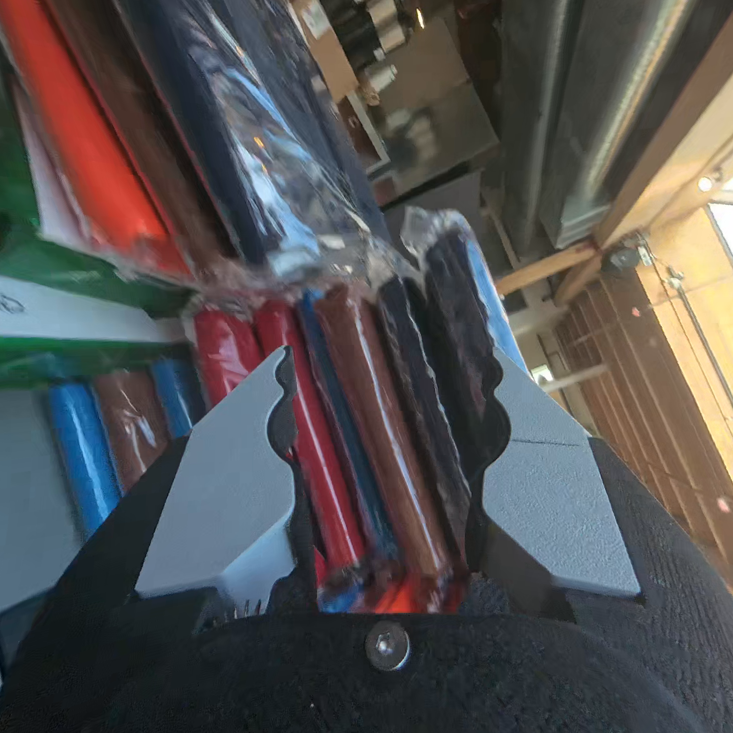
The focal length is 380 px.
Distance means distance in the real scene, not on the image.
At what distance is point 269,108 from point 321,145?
6.3 centimetres

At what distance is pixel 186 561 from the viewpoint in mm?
65

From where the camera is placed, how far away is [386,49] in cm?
321.9

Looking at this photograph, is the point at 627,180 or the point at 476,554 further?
the point at 627,180

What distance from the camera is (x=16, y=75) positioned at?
274mm

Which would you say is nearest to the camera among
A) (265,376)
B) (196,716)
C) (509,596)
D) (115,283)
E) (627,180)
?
(196,716)

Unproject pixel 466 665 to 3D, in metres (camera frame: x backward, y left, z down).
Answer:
(-0.046, -0.013, 0.038)

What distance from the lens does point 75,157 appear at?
0.804 feet

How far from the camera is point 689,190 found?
11.262 ft

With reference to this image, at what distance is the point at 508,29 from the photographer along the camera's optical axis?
3.73 metres

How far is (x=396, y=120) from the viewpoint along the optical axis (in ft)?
12.20

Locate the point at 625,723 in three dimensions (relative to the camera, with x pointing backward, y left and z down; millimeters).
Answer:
(-39, -30, 41)

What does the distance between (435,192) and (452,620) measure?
13.076 ft

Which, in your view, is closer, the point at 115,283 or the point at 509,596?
the point at 509,596

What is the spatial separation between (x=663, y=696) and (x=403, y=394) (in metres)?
0.29

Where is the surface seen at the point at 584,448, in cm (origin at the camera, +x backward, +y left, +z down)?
(-8.3, -5.0, 1.9)

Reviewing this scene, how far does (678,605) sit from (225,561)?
0.07 metres

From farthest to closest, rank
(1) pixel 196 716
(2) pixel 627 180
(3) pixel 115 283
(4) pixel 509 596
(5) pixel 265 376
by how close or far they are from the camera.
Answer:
(2) pixel 627 180 > (3) pixel 115 283 > (5) pixel 265 376 > (4) pixel 509 596 > (1) pixel 196 716

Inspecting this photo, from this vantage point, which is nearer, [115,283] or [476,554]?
[476,554]

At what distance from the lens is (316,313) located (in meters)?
0.35

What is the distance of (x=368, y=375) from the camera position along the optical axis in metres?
0.32

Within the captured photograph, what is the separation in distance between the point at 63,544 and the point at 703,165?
14.275 feet

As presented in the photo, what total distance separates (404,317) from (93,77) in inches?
9.80
